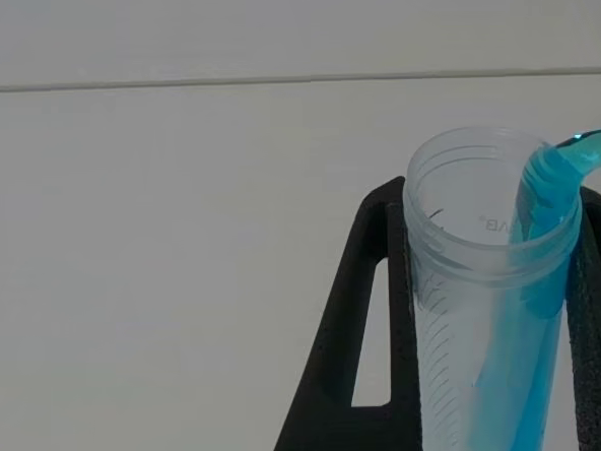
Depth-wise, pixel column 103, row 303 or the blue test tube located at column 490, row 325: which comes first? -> blue test tube located at column 490, row 325
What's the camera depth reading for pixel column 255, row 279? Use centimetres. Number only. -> 38.4
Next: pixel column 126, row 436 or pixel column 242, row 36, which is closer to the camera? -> pixel column 126, row 436
